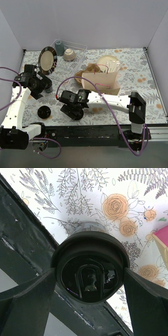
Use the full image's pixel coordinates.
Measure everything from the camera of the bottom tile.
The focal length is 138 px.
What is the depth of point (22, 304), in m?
0.076
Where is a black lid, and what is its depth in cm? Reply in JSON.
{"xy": [90, 259], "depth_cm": 13.3}
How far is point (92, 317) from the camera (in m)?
0.343
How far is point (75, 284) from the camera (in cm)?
14.8
